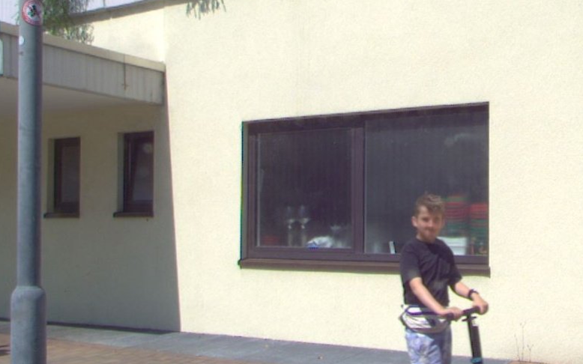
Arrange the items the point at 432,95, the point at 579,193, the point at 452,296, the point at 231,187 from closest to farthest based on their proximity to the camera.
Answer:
1. the point at 452,296
2. the point at 579,193
3. the point at 432,95
4. the point at 231,187

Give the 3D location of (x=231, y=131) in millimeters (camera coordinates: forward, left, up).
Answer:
(8524, 649, 550)

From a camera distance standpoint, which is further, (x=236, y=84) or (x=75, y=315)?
(x=75, y=315)

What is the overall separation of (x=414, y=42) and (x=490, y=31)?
77cm

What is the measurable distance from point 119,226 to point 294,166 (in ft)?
8.76

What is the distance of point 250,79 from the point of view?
839 cm

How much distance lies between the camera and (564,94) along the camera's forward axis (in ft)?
20.7

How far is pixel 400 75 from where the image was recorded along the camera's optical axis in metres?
7.29

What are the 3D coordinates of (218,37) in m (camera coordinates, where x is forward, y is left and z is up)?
(8.70, 0.81, 1.60)

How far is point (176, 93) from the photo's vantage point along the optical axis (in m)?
9.05

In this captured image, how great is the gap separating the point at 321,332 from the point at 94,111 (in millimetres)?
4254

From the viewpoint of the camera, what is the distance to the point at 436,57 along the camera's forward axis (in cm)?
703

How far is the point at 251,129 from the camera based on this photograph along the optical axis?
8472mm

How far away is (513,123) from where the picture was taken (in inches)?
259

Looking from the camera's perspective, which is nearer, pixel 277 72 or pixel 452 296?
pixel 452 296

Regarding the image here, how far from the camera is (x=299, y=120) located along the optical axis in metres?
8.06

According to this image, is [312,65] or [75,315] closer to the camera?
[312,65]

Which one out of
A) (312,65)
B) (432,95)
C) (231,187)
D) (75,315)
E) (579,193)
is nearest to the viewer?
(579,193)

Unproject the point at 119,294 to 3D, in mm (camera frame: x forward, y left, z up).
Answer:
(9217, 2042, -1318)

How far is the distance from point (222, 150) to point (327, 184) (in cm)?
295

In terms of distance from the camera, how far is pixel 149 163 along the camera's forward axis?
9.55 metres

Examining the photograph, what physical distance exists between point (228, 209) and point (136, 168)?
1725 millimetres

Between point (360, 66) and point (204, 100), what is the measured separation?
6.95 feet
